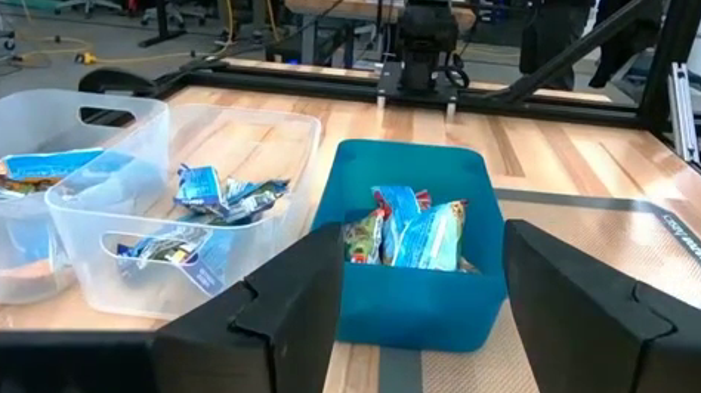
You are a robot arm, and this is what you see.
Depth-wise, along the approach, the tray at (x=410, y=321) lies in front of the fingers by 139 millimeters.
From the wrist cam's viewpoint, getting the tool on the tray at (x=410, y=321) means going down.
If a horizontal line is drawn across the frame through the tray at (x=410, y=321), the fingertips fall above it.
